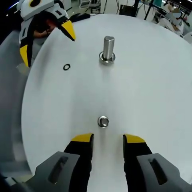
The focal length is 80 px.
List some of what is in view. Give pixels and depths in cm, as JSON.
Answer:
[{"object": "small washer", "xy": [67, 67], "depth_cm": 18.8}, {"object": "large bolt", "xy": [108, 49], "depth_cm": 14.3}, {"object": "small bolt", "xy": [103, 121], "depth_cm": 14.7}]

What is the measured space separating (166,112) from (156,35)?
34.1cm

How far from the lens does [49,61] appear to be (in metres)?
0.202

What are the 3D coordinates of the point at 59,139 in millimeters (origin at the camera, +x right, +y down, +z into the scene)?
(-74, 83, 141)

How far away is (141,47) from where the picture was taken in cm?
20.1

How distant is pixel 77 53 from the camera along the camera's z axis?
20.1 cm

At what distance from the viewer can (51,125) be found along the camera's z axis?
15.0 cm

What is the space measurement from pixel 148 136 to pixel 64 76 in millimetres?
223

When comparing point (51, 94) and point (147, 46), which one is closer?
point (51, 94)

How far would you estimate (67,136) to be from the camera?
0.142 metres

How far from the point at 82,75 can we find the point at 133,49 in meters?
0.162

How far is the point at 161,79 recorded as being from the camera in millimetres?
165

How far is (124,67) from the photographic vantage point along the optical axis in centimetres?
17.8

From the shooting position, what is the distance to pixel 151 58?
7.35 inches

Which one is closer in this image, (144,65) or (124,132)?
(124,132)

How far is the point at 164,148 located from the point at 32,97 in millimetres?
337

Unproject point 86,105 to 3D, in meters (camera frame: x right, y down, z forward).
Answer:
(-0.017, 0.017, 0.158)
